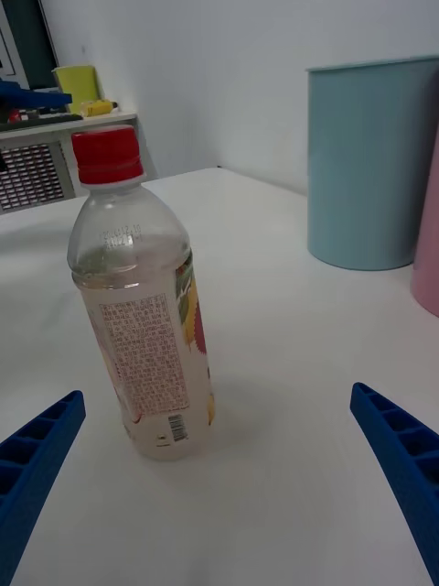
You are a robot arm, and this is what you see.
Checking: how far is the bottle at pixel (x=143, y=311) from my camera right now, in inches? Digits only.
7.3
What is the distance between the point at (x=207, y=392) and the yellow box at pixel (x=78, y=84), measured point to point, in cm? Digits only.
222.3
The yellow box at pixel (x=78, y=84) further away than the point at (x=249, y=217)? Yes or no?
Yes
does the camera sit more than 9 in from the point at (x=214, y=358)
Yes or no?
Yes
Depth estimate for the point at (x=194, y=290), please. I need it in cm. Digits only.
21.0
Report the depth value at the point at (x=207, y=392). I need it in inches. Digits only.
9.7
